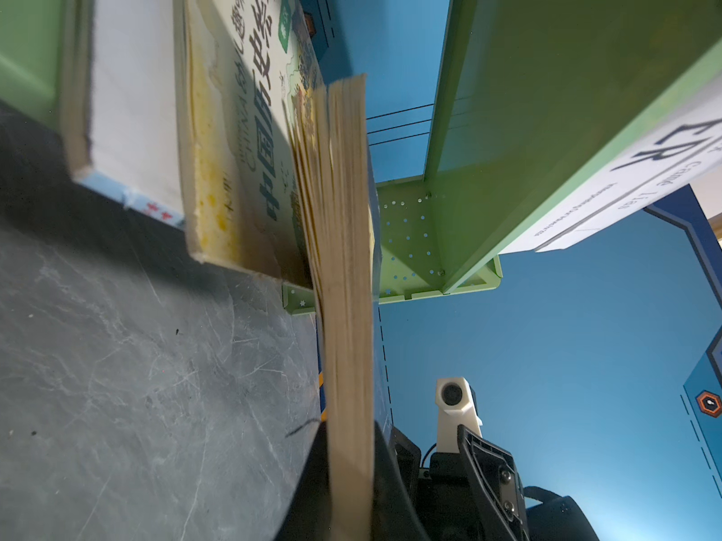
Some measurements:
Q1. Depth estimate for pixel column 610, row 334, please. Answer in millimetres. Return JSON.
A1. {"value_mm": 685}

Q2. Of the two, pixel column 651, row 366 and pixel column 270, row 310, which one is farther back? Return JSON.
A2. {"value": "pixel column 651, row 366"}

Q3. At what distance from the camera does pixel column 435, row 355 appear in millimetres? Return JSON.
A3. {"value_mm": 727}

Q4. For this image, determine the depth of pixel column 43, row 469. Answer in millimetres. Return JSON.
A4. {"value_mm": 152}

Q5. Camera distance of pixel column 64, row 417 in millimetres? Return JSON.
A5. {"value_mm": 165}

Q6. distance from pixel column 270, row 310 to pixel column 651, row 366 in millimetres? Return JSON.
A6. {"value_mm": 779}

